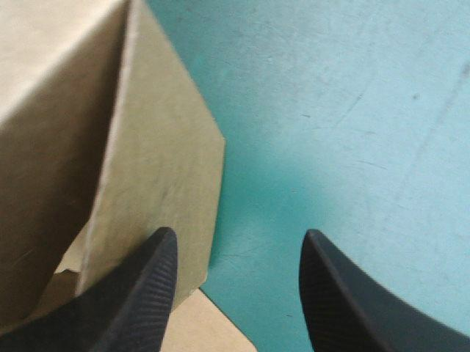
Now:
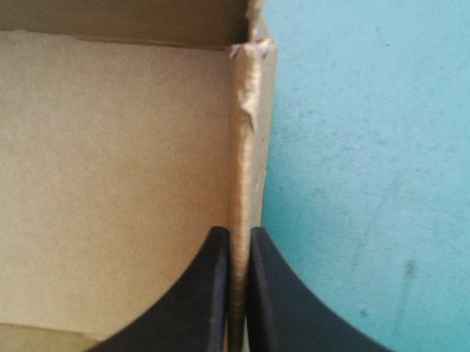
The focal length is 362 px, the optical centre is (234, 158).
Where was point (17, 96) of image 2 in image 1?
out of view
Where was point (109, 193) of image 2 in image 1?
out of view
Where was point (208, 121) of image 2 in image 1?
out of view
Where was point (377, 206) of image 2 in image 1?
[454, 17]
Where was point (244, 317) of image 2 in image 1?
on the gripper
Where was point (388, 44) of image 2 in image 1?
out of view
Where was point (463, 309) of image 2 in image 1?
out of view
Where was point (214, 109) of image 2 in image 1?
out of view
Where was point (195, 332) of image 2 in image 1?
on the gripper
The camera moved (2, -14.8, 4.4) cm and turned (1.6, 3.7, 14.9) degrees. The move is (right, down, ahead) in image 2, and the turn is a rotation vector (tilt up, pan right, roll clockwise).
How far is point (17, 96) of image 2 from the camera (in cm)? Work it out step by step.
Same point in image 1: out of view, so can't triangulate
Depth ≈ 18.9 cm
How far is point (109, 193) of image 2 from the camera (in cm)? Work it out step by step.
Same point in image 1: out of view, so can't triangulate
Depth ≈ 19.3 cm
